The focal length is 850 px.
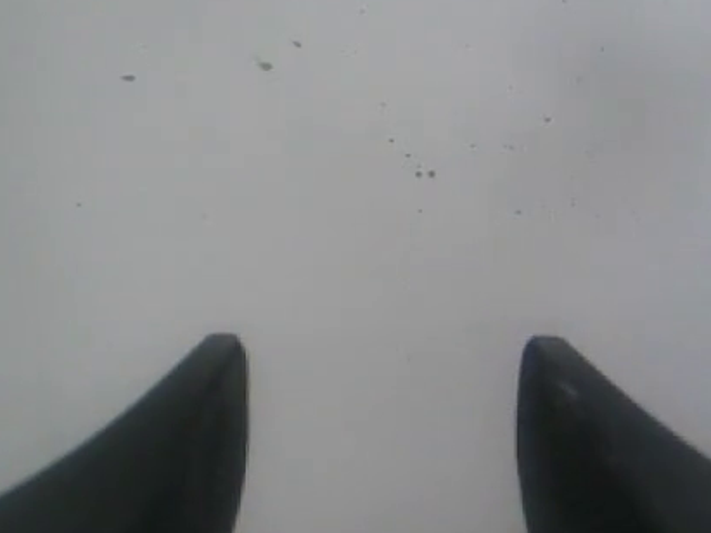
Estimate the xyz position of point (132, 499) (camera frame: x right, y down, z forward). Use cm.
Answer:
(-2.0, 2.1, 8.2)

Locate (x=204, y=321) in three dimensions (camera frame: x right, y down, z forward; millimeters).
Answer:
(-112, 40, 648)

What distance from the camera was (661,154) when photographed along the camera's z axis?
62.5cm

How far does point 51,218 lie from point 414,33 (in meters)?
0.295

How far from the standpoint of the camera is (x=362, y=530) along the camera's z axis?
2.260 ft

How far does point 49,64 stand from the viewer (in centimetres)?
60.3

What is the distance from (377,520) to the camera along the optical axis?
2.254 feet

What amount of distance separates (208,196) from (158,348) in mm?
122

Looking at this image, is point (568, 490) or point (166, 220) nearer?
point (568, 490)

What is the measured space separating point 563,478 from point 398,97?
53.2 cm

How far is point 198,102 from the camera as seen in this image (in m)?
0.612

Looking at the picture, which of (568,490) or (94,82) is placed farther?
(94,82)

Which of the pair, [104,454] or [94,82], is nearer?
[104,454]

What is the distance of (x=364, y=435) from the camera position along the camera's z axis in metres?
0.670

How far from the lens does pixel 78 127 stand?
0.614 metres

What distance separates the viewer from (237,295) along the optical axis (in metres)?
0.644

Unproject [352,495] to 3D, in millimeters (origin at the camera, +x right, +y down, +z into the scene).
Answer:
(-2, 177, 681)

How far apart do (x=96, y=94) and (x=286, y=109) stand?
134mm

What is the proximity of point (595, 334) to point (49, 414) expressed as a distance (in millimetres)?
417

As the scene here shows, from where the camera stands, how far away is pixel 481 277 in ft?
2.114

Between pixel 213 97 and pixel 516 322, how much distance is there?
282 mm
